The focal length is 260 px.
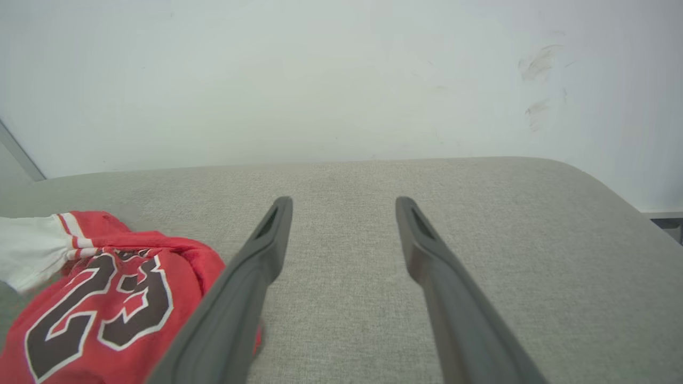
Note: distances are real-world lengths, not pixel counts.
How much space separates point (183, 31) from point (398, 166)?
0.522 m

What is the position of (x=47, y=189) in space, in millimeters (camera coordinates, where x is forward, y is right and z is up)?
(475, -564, -3)

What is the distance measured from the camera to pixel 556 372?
173 millimetres

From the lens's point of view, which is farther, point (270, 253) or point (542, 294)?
point (542, 294)

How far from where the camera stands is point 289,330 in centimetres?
20.8

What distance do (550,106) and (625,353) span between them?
0.541m

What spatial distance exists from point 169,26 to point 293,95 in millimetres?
285

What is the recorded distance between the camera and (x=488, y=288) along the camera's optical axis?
227mm

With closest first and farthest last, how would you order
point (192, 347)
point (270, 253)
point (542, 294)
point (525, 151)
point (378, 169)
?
point (192, 347) → point (270, 253) → point (542, 294) → point (378, 169) → point (525, 151)

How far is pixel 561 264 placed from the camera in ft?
0.799

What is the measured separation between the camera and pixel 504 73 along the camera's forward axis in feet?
1.735

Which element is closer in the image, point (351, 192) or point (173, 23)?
point (351, 192)

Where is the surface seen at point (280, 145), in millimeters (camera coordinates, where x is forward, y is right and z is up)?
(658, -151, 108)

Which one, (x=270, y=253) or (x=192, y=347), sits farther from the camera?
(x=270, y=253)

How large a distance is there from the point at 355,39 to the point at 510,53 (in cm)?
30.8

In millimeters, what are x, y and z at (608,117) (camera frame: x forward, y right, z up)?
(555, 592, 157)

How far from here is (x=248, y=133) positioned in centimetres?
64.7

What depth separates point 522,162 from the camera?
427 mm

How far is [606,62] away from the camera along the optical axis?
0.499 metres

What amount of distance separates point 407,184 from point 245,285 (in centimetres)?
32.6

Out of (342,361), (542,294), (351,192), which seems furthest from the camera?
(351,192)

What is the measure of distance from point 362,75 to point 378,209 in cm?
34.9

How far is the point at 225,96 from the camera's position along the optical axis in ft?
1.972
